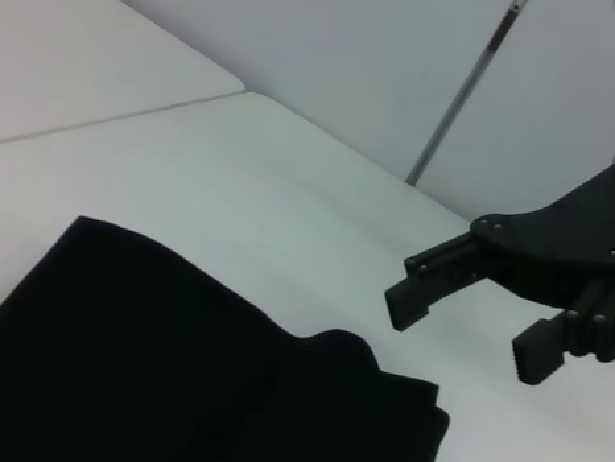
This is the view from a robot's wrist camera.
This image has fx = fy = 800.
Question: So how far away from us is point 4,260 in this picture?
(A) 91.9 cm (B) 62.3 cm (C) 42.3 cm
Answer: (C) 42.3 cm

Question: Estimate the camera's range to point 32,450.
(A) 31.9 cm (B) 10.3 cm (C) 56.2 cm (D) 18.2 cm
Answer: (A) 31.9 cm

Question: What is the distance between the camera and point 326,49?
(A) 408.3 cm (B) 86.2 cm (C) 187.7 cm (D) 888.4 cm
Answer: (B) 86.2 cm

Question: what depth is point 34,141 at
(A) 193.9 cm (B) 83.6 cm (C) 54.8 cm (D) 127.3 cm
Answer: (C) 54.8 cm

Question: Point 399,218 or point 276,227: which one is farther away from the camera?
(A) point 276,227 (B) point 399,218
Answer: (B) point 399,218

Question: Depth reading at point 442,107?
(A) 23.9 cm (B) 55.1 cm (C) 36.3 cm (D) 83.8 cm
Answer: (D) 83.8 cm

